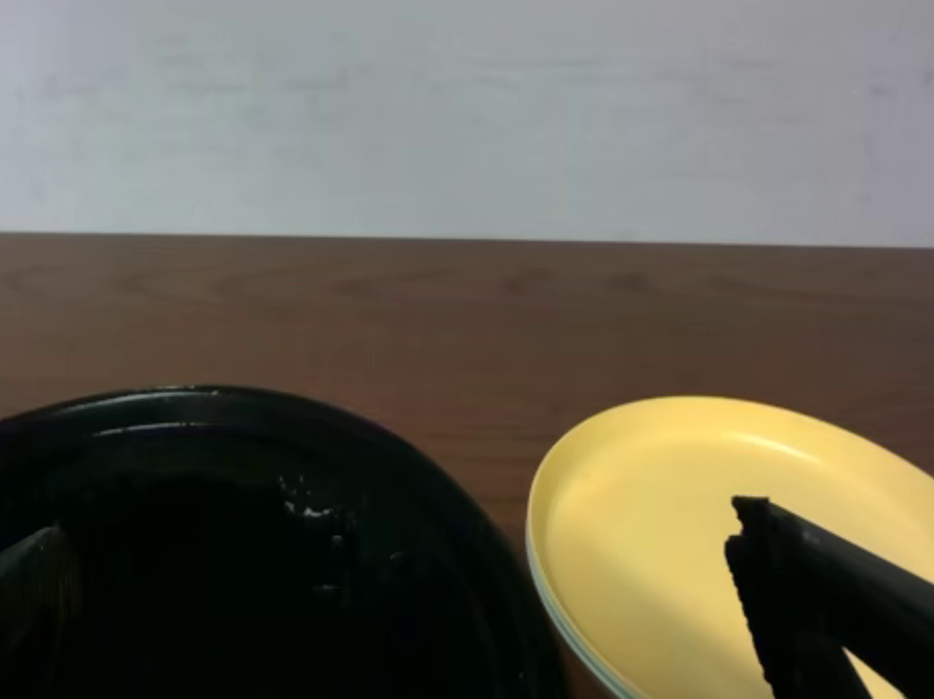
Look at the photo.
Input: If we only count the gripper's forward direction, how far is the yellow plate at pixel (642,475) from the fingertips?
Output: about 19.3 cm
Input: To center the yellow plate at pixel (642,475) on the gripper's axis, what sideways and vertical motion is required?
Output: right by 12.3 cm; down by 12.8 cm
